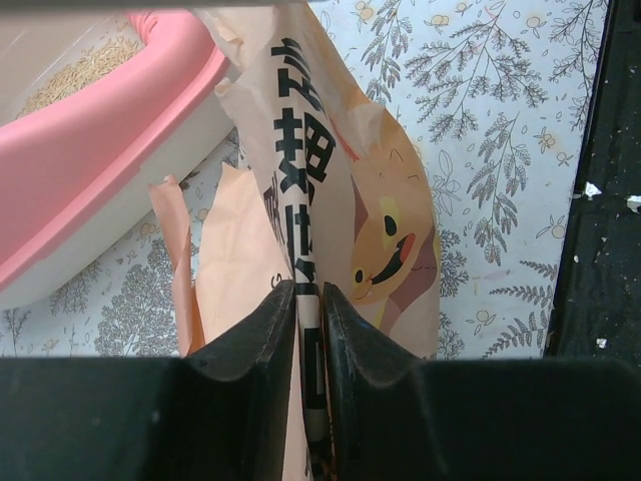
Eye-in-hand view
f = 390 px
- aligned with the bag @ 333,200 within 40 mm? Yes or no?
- yes
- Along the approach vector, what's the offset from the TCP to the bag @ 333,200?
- about 22 mm
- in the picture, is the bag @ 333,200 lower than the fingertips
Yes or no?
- no
